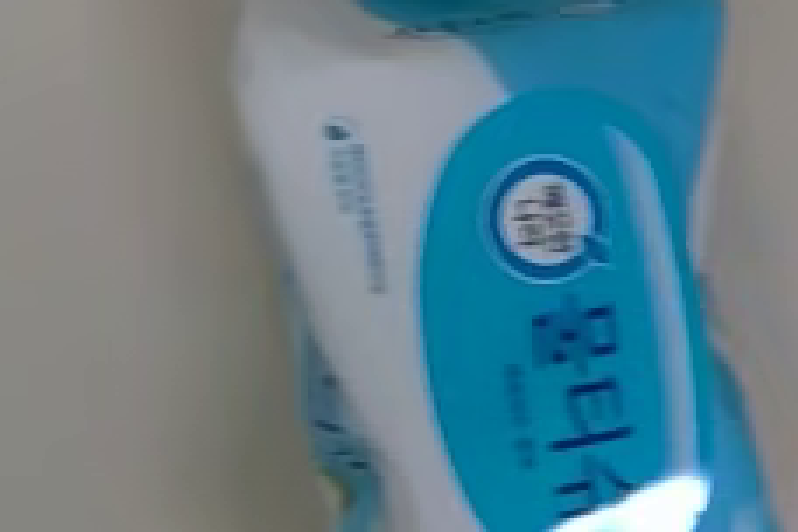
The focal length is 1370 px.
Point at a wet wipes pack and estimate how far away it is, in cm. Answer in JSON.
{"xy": [474, 113], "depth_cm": 21.7}
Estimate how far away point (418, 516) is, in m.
0.208
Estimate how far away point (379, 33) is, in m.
0.224
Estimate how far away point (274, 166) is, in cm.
21.6
